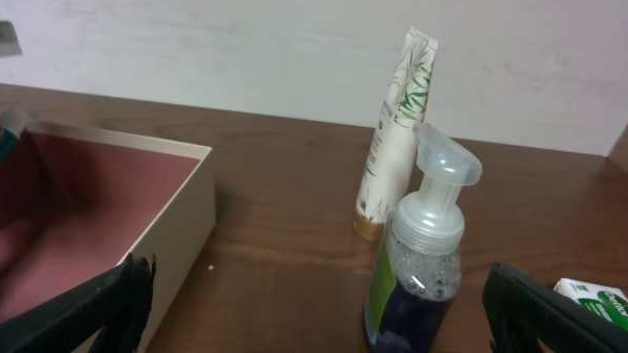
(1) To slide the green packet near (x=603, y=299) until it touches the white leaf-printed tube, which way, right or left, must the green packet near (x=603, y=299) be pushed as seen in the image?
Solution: left
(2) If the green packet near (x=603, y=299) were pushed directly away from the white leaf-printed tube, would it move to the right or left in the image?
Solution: right
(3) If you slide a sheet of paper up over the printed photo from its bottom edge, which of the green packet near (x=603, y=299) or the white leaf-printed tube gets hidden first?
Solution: the green packet
